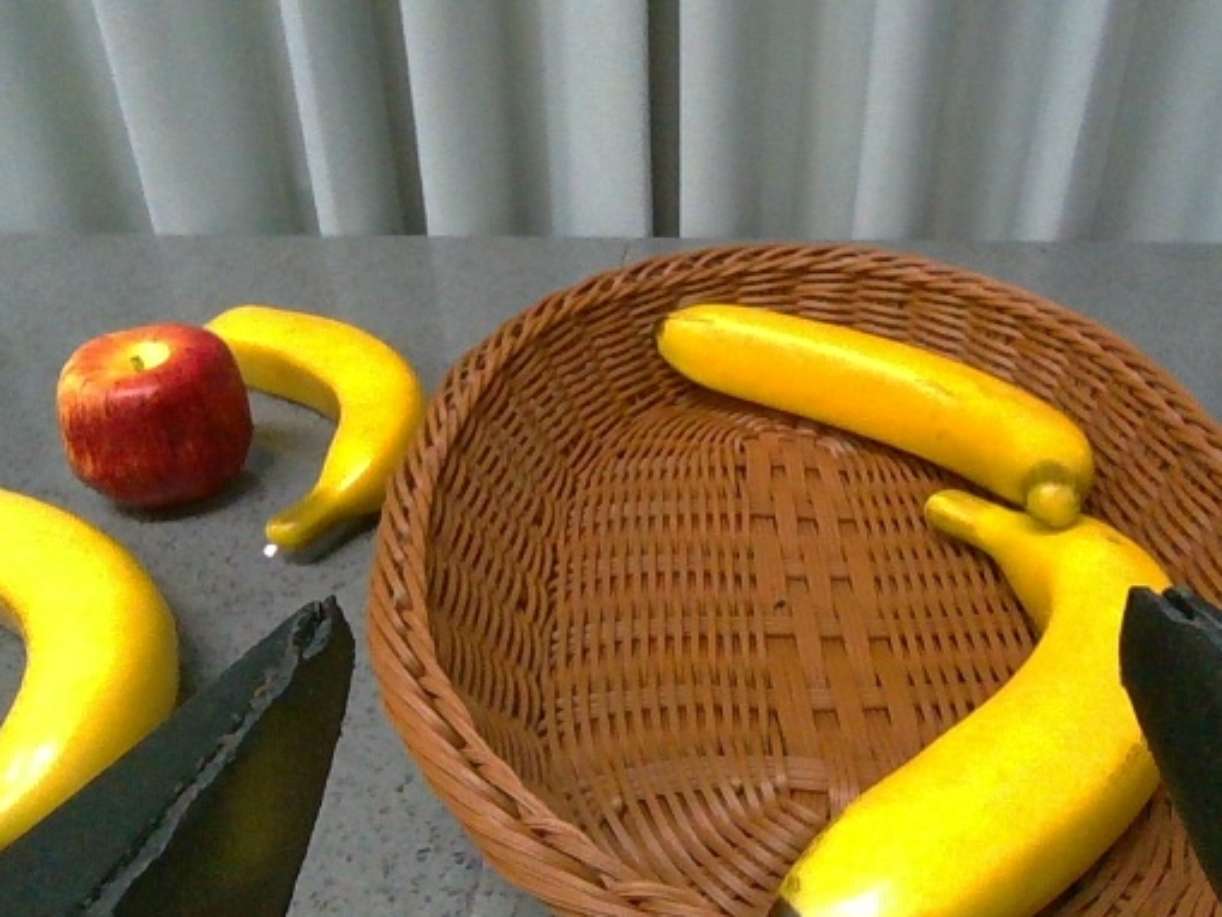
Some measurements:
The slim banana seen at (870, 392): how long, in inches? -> 6.8 inches
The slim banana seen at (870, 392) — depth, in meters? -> 0.371 meters
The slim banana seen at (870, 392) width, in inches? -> 1.6 inches
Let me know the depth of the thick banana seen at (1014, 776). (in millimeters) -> 217 millimeters
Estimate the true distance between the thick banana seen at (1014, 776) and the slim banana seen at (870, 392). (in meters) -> 0.178 meters
